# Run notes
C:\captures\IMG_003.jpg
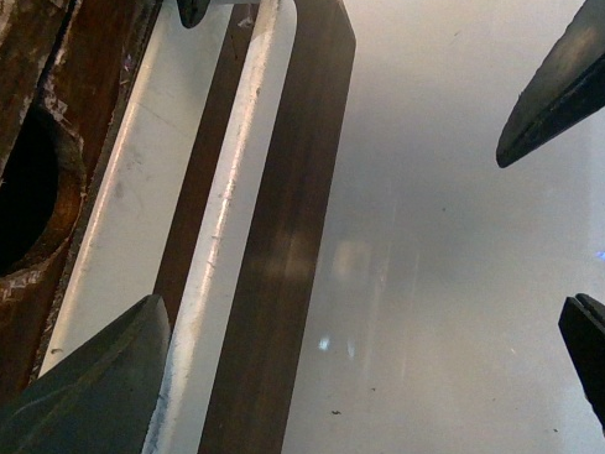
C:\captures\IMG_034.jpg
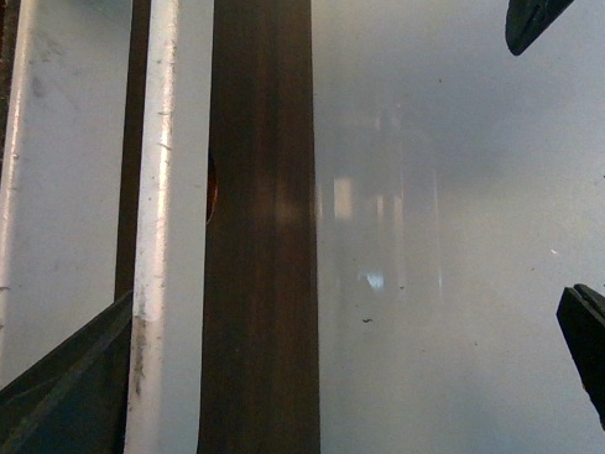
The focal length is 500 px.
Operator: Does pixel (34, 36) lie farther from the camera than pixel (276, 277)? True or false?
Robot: false
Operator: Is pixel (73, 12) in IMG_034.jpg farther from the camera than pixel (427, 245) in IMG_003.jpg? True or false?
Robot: false
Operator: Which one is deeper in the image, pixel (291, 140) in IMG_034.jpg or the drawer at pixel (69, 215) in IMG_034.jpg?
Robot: pixel (291, 140) in IMG_034.jpg
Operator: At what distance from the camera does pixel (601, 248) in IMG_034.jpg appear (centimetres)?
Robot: 20.7
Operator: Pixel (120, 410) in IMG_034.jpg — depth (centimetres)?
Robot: 8.9
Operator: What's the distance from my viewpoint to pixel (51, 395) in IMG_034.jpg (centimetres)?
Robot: 7.1
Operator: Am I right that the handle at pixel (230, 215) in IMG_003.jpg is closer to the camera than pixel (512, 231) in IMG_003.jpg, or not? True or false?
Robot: true
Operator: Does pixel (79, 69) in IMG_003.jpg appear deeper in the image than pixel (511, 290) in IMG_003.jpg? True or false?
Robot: false
